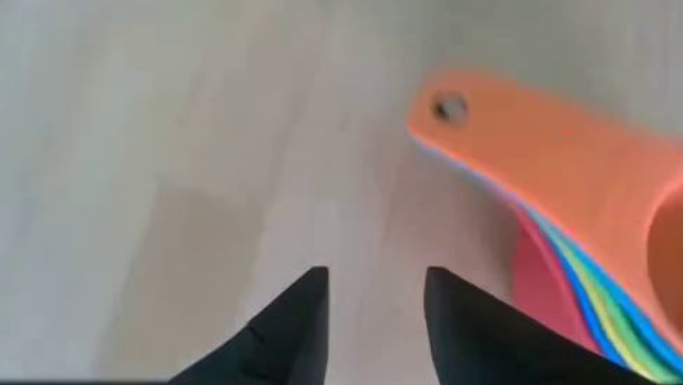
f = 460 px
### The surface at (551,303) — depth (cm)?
16.7 cm

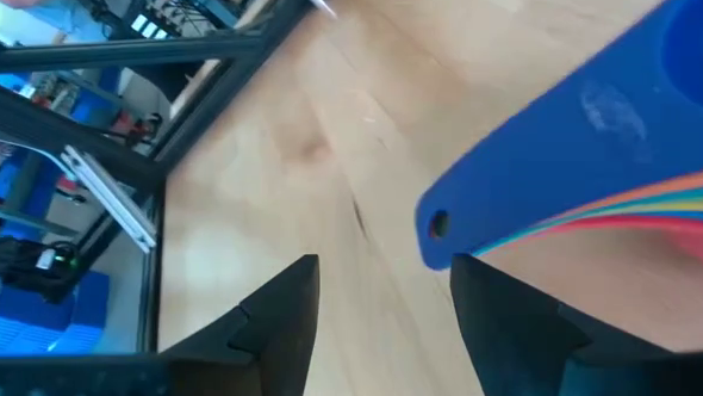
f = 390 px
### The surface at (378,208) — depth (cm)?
22.3 cm

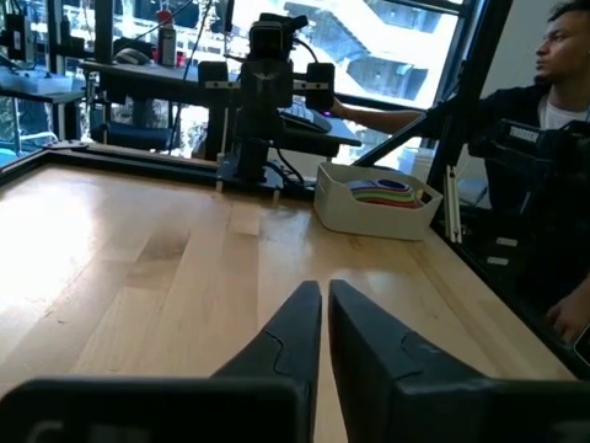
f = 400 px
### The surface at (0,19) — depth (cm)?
277.5 cm

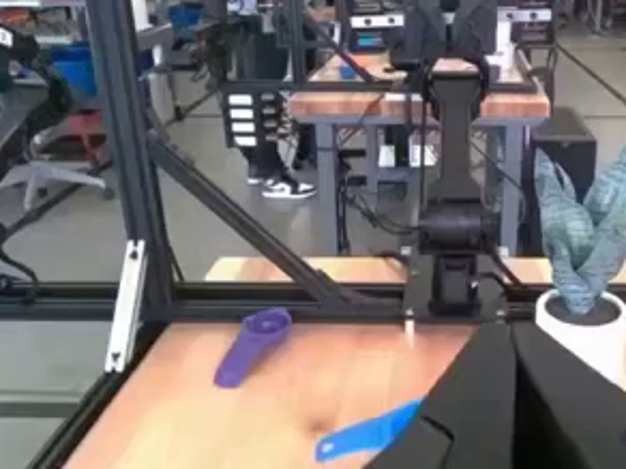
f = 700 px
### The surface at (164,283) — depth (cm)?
87.0 cm

